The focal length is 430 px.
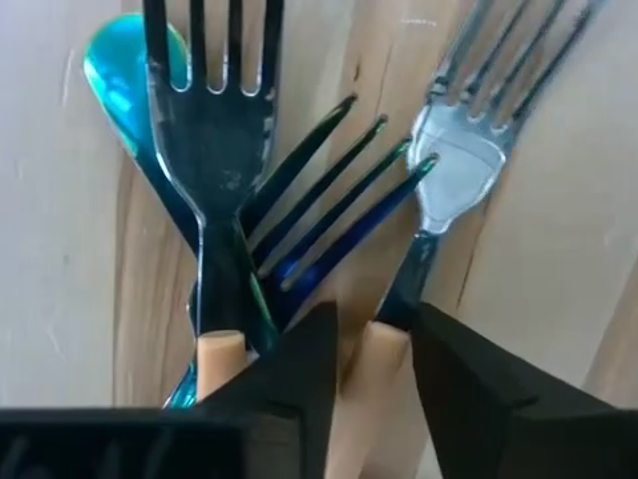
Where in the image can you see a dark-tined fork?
[214, 108]

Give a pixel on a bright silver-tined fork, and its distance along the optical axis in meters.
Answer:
(471,133), 0.089 meters

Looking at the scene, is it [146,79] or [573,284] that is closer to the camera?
[146,79]

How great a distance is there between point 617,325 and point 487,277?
4.5 centimetres

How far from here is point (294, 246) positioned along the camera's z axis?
0.093 meters

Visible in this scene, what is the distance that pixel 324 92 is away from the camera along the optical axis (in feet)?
0.280

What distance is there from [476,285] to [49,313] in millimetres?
100

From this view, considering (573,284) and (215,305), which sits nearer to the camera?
(215,305)

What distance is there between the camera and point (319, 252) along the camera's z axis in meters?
0.095

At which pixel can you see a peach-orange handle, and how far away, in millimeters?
(378,353), 95 millimeters

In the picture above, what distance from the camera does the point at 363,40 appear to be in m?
0.082

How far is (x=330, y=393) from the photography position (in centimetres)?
8.8

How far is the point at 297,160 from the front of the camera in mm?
87

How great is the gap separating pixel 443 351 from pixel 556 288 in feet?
0.157

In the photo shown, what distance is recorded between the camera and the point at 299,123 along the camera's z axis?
8.7cm

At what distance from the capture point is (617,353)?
0.385 ft

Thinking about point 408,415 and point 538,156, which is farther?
point 408,415

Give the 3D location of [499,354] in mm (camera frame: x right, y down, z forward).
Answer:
(32, 20, 74)

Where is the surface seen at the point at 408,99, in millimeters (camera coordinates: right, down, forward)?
(18, -28, 87)

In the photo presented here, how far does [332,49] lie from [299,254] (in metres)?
0.041
